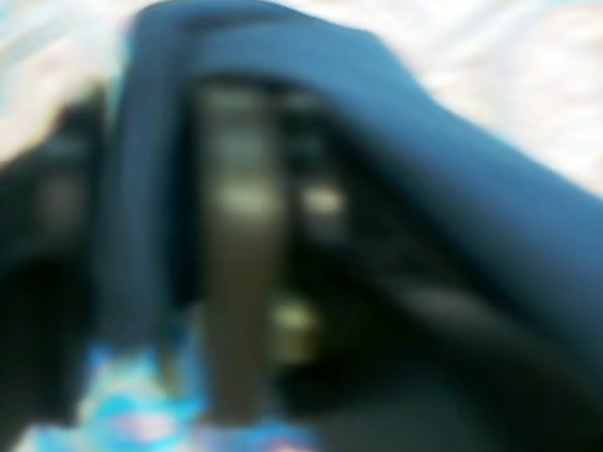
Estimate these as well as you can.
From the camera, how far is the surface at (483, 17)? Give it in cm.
28.8 cm.
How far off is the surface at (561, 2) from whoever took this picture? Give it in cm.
29.8 cm.
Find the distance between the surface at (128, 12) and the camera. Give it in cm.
25.1 cm.
